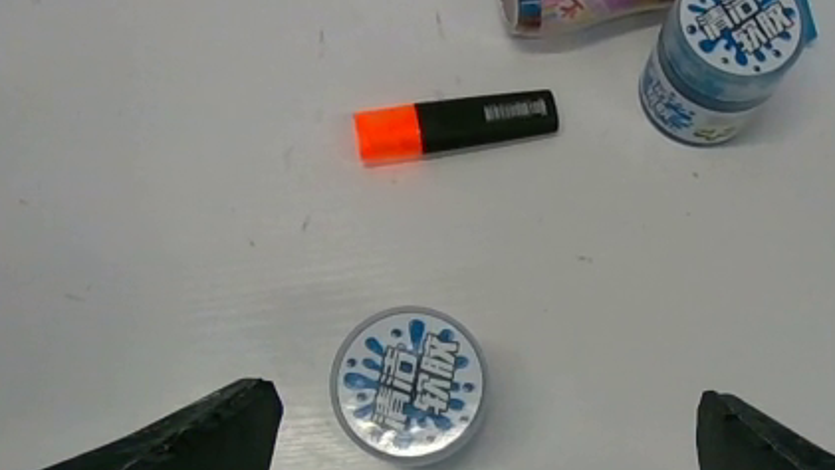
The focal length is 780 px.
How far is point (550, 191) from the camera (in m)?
0.407
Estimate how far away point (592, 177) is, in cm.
41.0
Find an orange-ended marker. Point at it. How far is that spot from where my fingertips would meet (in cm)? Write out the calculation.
Where the fingertips would meet: pixel (482, 403), depth ≈ 14.9 cm
Orange-ended marker: pixel (409, 131), depth ≈ 39.1 cm
Ahead = object depth − fingertip depth = 39.1 − 14.9 = 24.2 cm
Right of the fingertips ≈ -4.6 cm
Down from the fingertips ≈ -10.9 cm
Total distance = √(ahead² + right² + down²) = √(24.2² + (-4.6)² + (-10.9)²) = 26.9 cm
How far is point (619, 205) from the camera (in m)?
0.408
